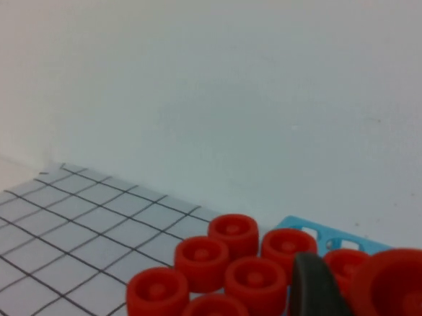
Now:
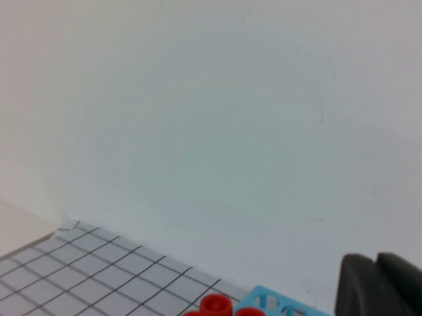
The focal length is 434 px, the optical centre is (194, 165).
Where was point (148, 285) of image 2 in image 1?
[145, 227]
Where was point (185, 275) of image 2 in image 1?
[192, 215]
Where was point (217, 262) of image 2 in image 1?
[232, 193]
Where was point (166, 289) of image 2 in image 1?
[166, 232]
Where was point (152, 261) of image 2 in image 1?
[151, 201]
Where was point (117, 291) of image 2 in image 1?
[106, 235]
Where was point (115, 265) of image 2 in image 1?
[105, 207]
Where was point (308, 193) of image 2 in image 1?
[362, 73]
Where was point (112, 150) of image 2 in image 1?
[91, 58]
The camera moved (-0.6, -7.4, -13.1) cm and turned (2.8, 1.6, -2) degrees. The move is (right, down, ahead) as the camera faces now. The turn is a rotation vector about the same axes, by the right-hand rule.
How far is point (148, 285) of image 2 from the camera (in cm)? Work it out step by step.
Match in image 1: (145, 227)
Lens distortion: small
Corrected for the turn = (145, 227) rotated by (-2.8, -1.6, 2) degrees = (130, 247)
Disparity in y = 247 - 285 = -38 px
Pixels from centre = 247 - 165 = 82 px
Depth = (focal length × move down - pixels from centre × move ahead) / disparity = (434 × (-7.4) - 82 × (-13.1)) / (-38) = (-3211.6 - (-1074.2)) / (-38) = -2137.4 / (-38) = 56.2 cm
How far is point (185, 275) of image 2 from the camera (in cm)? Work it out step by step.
Match in image 1: (192, 215)
Lens distortion: small
Corrected for the turn = (192, 215) rotated by (-2.8, -1.6, 2) degrees = (178, 236)
Disparity in y = 236 - 275 = -39 px
Pixels from centre = 236 - 165 = 71 px
Depth = (focal length × move down - pixels from centre × move ahead) / disparity = (434 × (-7.4) - 71 × (-13.1)) / (-39) = (-3211.6 - (-930.1)) / (-39) = -2281.5 / (-39) = 58.5 cm
